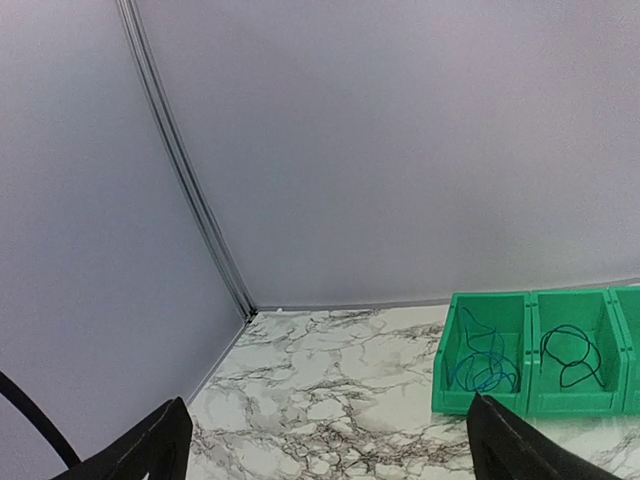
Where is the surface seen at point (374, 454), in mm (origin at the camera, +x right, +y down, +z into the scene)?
(61, 263, 371)

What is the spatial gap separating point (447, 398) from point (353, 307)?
12.77 inches

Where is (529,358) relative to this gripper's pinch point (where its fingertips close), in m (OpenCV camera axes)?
(0.234, 0.076, 0.235)

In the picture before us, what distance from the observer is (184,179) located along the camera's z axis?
680 mm

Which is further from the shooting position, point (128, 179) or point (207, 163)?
point (207, 163)

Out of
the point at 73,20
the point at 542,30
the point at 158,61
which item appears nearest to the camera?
the point at 542,30

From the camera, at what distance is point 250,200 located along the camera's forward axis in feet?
2.193

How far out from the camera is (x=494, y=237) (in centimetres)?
53.1

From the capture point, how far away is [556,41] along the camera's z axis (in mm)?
347

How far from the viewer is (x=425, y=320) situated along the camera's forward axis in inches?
22.46

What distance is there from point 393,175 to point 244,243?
14.29 inches

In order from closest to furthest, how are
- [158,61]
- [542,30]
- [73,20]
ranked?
[542,30]
[73,20]
[158,61]

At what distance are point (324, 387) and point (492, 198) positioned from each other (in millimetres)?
407

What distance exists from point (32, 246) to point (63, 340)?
15.5 cm

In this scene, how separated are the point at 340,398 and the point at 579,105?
575 mm

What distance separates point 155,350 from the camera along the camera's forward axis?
1.879 feet

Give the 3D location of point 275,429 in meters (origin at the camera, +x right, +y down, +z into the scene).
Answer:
(-0.076, 0.272, 0.450)

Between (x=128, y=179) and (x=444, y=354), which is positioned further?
(x=128, y=179)

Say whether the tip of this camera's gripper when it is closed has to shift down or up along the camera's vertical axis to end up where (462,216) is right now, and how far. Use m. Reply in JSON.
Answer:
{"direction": "up", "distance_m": 0.104}

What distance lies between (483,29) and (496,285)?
0.438 meters

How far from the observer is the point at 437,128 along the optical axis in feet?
1.579

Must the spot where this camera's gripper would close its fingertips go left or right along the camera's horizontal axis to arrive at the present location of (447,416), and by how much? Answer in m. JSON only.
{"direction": "right", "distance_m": 0.158}

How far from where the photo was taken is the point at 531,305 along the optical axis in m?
0.401

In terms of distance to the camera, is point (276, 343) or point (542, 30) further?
point (276, 343)

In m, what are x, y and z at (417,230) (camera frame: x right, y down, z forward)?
(0.159, -0.028, 0.577)

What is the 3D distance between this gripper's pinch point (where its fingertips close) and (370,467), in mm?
345

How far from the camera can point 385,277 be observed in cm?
64.8
